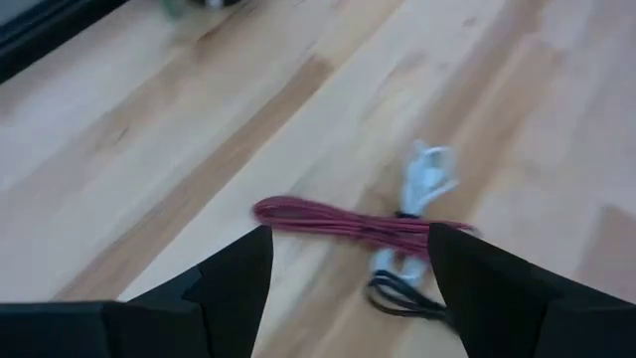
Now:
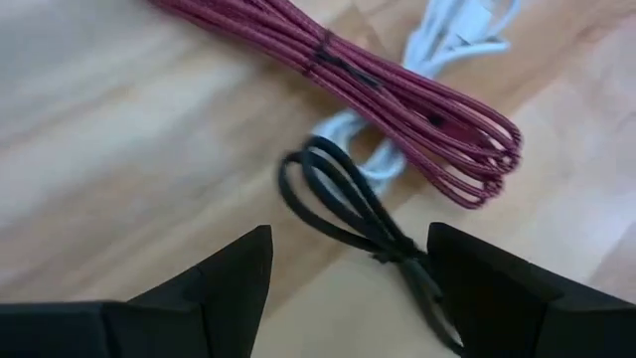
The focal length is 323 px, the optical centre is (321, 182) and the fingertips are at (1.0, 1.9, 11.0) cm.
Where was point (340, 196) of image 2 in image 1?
[398, 294]
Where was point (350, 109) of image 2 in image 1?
[385, 248]
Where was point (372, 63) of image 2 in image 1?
[388, 222]
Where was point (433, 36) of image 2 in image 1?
[414, 189]
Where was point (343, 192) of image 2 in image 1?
[398, 291]
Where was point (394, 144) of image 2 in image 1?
[414, 257]
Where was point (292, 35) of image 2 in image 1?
[347, 226]
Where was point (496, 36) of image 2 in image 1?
[447, 176]
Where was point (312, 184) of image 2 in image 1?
[381, 294]
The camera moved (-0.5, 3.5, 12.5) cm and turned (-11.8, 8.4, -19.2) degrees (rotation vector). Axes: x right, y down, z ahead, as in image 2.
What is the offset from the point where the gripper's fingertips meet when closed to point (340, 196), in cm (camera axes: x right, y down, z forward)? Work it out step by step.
Match in image 1: (398, 294)
Lens distortion: small, but the point shifts too little to triangulate reliably
Estimated depth: about 11.5 cm
Right of the camera = (x - centre x) * depth / focal length = (340 - 321) * 11.5 / 323 = 0.7 cm
Down from the camera = (y - centre y) * depth / focal length = (196 - 182) * 11.5 / 323 = 0.5 cm
From the fingertips = (right, down, depth) - fingertips = (0.7, 0.5, 11.5) - (1.0, 1.9, 11.0) = (-0.3, -1.4, 0.5) cm
Between the fingers? maybe
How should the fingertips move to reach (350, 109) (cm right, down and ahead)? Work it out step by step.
Match in image 1: (385, 248)
Lens distortion: small
With the camera's turn undone = (385, 248) rotated by (11.8, -8.4, 19.2) degrees = (323, 190)
Shift in y = 190 - 109 = 81 px
Pixels from centre = 190 - 182 = 8 px
Depth = (focal length * move down - pixels from centre * move ahead) / shift = (323 * 3.5 - 8 * 12.5) / 81 = (1130.5 - 100) / 81 = 1030.5 / 81 = 12.7 cm
Right of the camera = (x - centre x) * depth / focal length = (350 - 321) * 12.7 / 323 = 1.1 cm
Down from the camera = (y - centre y) * depth / focal length = (109 - 182) * 12.7 / 323 = -2.9 cm
From the fingertips = (right, down, depth) - fingertips = (1.1, -2.9, 12.7) - (1.0, 1.9, 11.0) = (0.1, -4.8, 1.7) cm
Between the fingers? no
